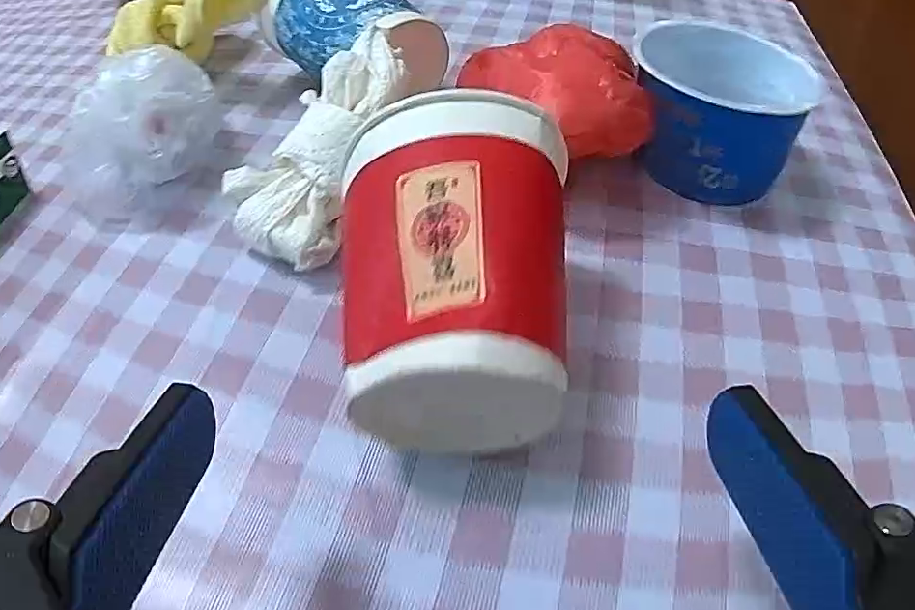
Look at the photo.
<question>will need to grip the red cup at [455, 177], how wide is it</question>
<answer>5.6 cm.</answer>
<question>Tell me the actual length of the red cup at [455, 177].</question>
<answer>9.7 cm.</answer>
